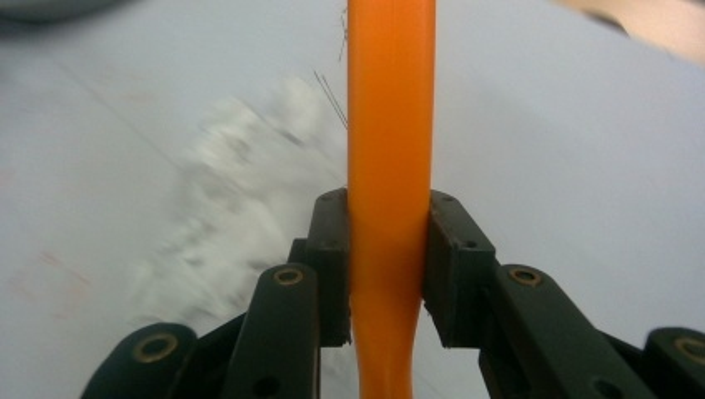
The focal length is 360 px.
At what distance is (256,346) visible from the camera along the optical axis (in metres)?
0.054

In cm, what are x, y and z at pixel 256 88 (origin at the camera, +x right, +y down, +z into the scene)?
(-7.1, -8.3, 27.1)

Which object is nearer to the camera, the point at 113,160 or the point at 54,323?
the point at 54,323

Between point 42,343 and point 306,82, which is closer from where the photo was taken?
point 42,343

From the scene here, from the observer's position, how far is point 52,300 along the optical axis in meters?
0.213

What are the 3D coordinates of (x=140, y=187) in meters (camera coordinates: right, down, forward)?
(-0.142, -0.008, 0.242)

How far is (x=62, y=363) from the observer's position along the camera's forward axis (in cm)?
19.9

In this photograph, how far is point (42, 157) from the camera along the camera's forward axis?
25.6 cm

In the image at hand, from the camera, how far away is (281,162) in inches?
9.61

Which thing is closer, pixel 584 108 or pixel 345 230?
pixel 345 230

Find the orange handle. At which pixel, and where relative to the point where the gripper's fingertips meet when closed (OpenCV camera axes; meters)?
[388, 125], offset (0.000, -0.024, -0.026)

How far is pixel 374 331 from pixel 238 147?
18.7 centimetres

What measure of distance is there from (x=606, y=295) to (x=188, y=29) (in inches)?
14.05

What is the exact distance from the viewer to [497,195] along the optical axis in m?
0.228

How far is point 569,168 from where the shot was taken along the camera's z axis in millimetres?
234

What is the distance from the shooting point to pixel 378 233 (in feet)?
0.299

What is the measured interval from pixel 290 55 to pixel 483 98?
15.0cm
